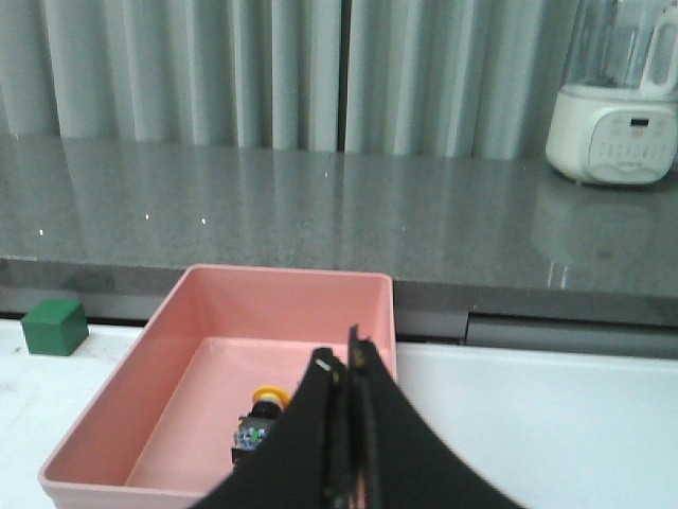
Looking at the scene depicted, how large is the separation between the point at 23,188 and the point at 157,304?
0.407m

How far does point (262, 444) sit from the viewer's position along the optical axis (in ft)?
0.252

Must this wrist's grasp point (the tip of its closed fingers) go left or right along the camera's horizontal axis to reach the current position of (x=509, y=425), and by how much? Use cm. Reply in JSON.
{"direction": "right", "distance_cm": 17.4}

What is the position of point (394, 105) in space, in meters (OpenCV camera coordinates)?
(0.132, -0.305, 1.166)

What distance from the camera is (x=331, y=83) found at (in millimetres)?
1149

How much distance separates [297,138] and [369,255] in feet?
2.051

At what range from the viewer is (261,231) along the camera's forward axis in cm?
73.9

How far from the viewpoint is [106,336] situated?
0.652m

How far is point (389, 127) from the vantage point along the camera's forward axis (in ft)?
3.910

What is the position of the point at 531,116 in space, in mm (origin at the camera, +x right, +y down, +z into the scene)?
(434, -279, 1164)

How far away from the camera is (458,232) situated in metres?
0.758

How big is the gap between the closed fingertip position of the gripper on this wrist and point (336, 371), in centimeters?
1.7

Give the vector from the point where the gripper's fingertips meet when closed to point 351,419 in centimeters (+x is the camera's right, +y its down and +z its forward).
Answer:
(0.0, 0.2, -1.8)

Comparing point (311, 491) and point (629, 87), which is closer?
point (311, 491)

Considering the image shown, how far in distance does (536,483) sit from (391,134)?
2.808 ft

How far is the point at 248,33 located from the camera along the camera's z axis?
112.8 centimetres

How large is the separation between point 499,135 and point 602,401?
2.448 ft

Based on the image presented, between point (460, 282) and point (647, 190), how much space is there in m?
0.585

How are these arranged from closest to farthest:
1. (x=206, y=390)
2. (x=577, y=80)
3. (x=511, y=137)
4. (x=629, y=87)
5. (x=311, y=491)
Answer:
(x=311, y=491)
(x=206, y=390)
(x=629, y=87)
(x=577, y=80)
(x=511, y=137)

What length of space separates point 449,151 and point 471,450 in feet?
2.639

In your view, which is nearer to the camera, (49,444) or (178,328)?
(49,444)

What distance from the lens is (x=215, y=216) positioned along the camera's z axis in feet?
2.574

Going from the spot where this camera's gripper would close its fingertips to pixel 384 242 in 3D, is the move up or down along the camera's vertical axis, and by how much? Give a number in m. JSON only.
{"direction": "up", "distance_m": 0.032}

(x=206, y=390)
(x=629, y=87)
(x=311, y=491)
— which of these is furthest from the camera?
(x=629, y=87)

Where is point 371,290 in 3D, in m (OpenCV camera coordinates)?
(0.042, 0.056, 0.609)

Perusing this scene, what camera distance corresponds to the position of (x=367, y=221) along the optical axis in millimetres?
792

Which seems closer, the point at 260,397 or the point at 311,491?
the point at 311,491
